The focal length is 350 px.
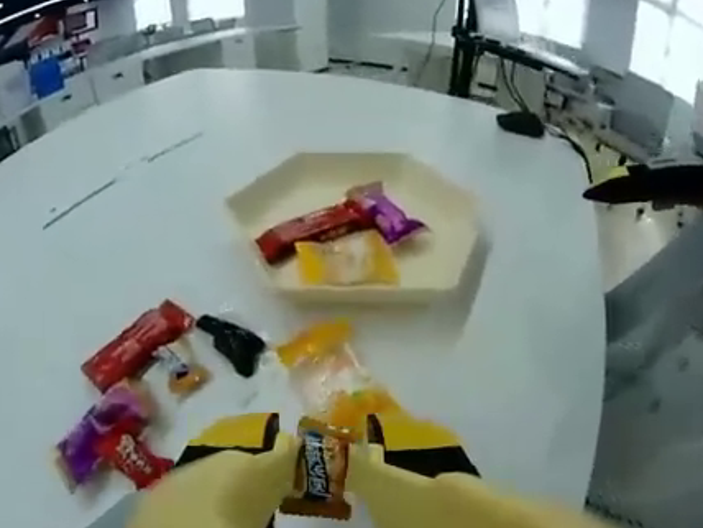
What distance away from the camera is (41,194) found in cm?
36.4

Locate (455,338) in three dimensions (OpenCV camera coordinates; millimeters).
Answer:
(70, 49, 222)

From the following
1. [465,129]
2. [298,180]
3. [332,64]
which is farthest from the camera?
[332,64]

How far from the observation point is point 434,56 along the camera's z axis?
1.84 m

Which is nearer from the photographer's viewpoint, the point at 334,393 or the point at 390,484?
the point at 390,484

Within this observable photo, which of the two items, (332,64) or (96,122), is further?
(332,64)

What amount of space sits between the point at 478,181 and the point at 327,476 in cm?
35.9

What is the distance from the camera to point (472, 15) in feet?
2.34

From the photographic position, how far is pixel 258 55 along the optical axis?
12.298 feet

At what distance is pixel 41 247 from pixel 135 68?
2.26m

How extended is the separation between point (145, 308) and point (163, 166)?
0.26 metres

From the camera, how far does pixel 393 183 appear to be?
13.91 inches

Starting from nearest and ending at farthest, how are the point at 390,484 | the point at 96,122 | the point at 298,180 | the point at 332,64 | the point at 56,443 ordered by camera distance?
the point at 390,484 → the point at 56,443 → the point at 298,180 → the point at 96,122 → the point at 332,64

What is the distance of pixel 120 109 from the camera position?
0.67 meters

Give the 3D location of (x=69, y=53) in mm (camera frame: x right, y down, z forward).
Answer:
(-3743, -2896, 2860)

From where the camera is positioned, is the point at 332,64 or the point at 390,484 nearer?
the point at 390,484

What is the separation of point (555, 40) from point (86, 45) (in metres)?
6.11

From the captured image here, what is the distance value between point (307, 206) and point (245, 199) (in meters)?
0.06

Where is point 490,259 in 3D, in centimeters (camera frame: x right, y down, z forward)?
(12.0, -0.4, 28.2)

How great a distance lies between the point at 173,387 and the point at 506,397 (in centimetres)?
20.1

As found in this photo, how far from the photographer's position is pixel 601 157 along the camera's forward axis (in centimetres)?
245.4

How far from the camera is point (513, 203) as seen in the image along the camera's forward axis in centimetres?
35.3

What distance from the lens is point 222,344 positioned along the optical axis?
0.20 metres
